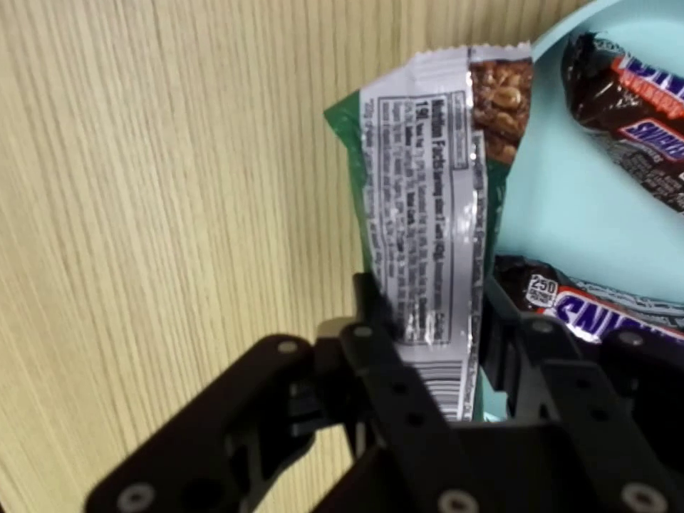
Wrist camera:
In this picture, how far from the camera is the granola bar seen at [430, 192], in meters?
0.136 m.
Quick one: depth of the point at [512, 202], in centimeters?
21.7 cm.
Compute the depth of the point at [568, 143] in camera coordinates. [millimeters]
204 mm.
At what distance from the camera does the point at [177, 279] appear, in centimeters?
24.4 cm.
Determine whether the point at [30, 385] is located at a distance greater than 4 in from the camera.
Yes.
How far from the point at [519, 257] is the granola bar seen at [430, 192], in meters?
0.092 m.
